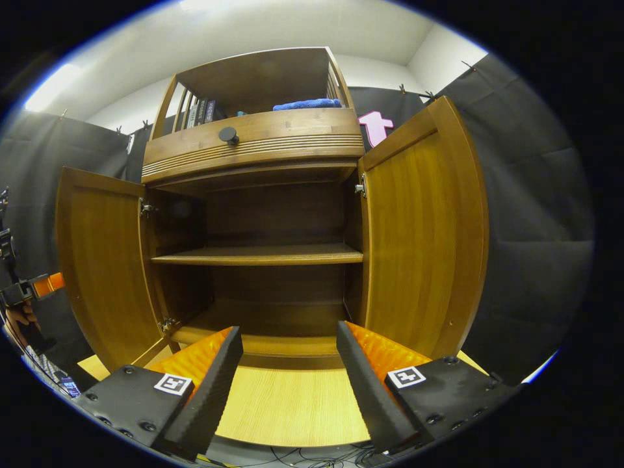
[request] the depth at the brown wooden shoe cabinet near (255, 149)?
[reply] roughly 406mm
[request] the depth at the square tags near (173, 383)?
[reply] roughly 53mm
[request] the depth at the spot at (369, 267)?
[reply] roughly 406mm
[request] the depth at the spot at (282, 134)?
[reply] roughly 406mm
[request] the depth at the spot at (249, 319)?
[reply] roughly 640mm
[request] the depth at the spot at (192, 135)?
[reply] roughly 405mm
